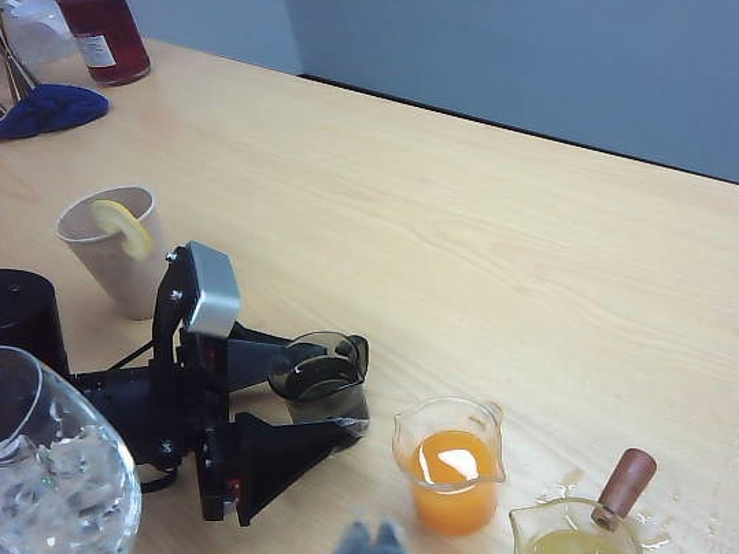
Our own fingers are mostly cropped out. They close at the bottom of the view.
Q1. State the lateral offset of the measuring cup at (x=447, y=439) with respect to the gripper tips. I need it in millimeters. Roughly is fine. Number only. Count right as positive.
A1. 13

Q2. Tell me the along-axis distance from the gripper's tips to the measuring cup at (x=447, y=439). I need it in millimeters. Roughly is fine. Number only.
A2. 202

